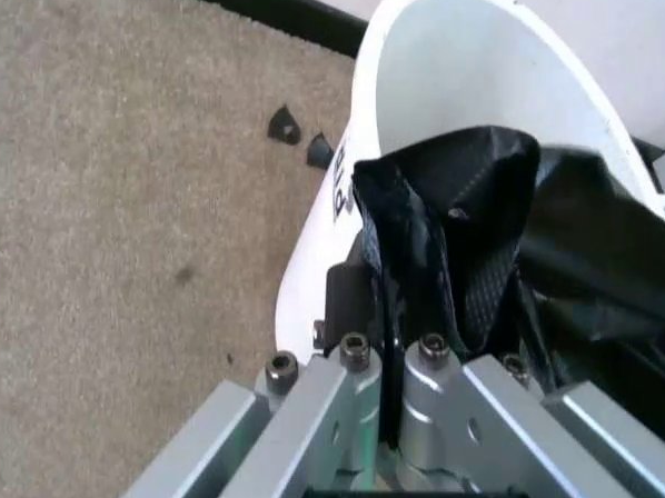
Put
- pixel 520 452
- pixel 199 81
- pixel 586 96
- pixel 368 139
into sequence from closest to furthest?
pixel 520 452 → pixel 368 139 → pixel 586 96 → pixel 199 81

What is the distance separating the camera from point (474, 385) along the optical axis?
73 millimetres

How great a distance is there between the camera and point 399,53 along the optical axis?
25.0 cm

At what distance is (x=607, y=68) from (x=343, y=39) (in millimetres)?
511

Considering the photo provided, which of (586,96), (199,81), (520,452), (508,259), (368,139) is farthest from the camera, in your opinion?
(199,81)

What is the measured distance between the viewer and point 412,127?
1.066 ft

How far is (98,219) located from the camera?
0.361m

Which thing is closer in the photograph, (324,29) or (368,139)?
(368,139)

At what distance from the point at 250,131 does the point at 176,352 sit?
0.749 feet

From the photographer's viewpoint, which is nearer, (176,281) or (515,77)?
(515,77)

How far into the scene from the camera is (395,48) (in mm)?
235

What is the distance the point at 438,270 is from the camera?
0.108 m

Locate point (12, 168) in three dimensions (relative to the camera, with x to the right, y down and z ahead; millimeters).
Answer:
(-304, -58, 344)

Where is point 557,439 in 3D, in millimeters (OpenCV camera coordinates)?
(40, 25, 62)

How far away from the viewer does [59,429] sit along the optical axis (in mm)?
296

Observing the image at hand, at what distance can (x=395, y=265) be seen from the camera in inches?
4.38

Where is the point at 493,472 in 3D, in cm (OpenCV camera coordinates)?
(3.3, 3.4, 7.1)

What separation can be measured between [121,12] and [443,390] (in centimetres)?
51.8

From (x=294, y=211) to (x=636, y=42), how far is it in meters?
0.655

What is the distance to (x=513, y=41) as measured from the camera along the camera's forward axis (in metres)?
0.287

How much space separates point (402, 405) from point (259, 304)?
325mm

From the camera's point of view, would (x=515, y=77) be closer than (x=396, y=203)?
No

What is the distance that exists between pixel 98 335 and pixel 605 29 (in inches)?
31.60
